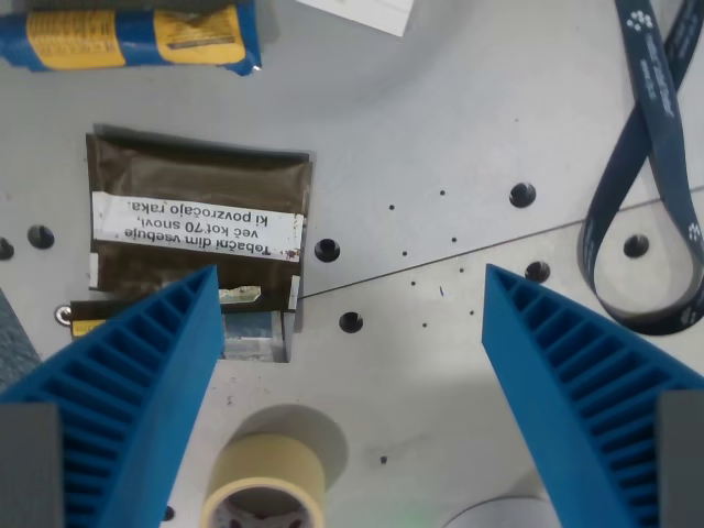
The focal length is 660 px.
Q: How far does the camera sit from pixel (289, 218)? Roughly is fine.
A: 0.46 meters
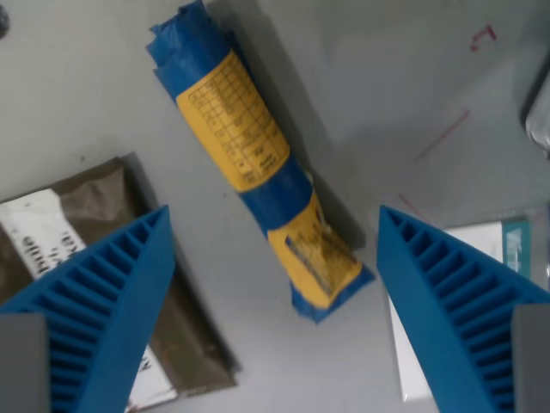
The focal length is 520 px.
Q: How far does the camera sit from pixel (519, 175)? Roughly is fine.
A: 0.25 meters
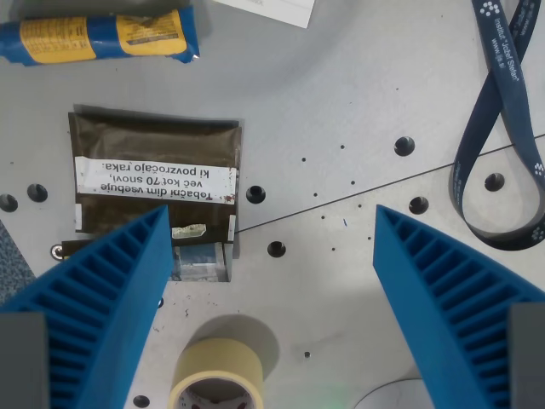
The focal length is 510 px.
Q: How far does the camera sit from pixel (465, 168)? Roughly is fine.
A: 0.46 meters
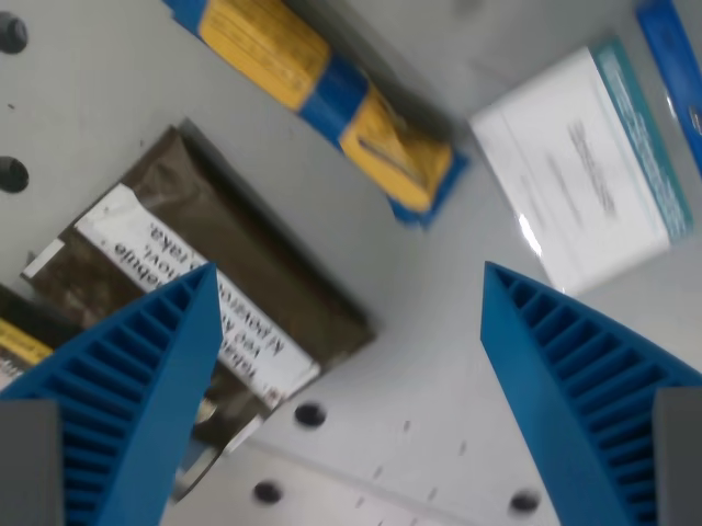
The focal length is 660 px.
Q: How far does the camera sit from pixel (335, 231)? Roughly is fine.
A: 0.33 meters
